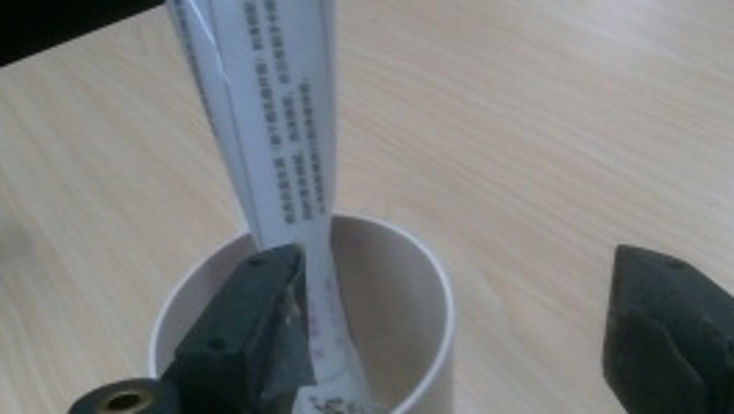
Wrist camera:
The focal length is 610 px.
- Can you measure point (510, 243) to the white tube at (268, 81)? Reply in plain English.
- approx 18.7 cm
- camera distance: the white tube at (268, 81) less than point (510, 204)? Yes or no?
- yes
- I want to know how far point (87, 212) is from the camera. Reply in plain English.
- Depth: 35.7 cm.
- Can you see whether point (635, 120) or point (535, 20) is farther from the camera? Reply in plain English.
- My answer is point (535, 20).
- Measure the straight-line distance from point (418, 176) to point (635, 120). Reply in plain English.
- Roughly 13.4 cm in a straight line.
